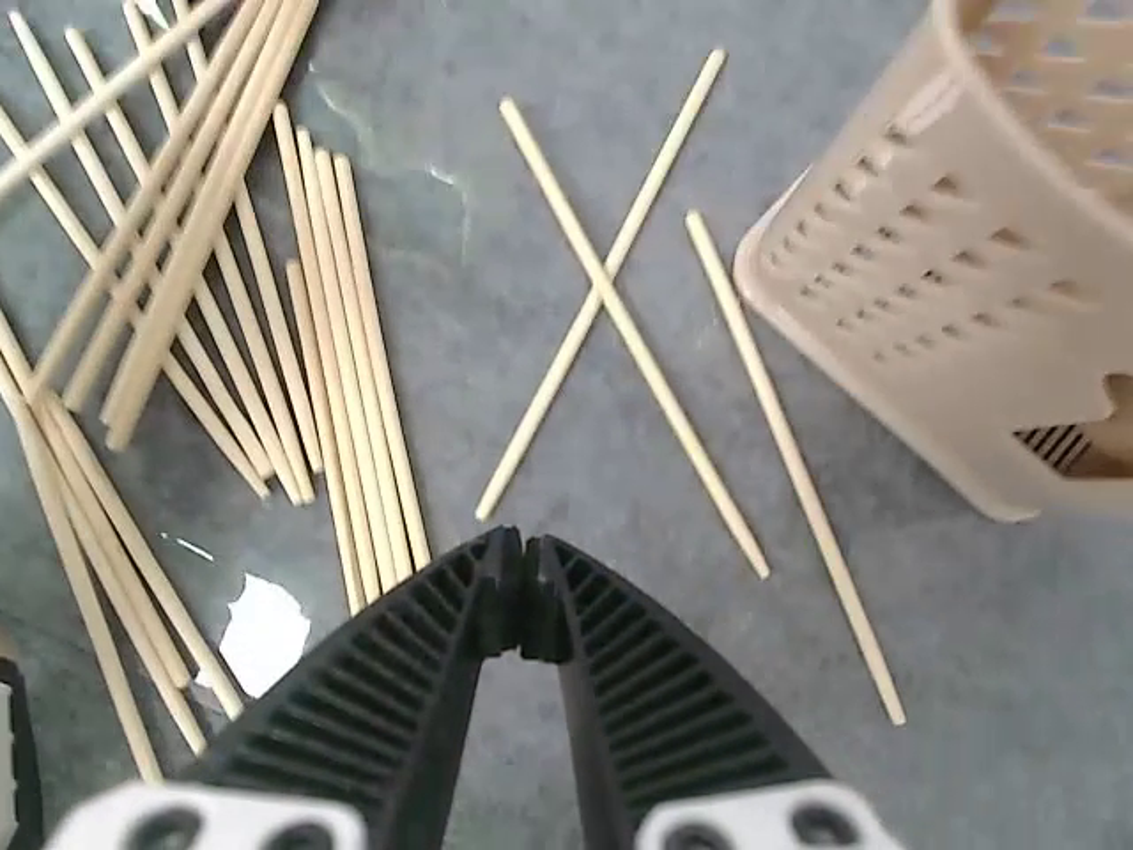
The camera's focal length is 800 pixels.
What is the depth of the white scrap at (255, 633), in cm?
26.9
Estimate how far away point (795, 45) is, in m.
0.30
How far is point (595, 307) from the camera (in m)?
0.29
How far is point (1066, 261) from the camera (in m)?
0.15
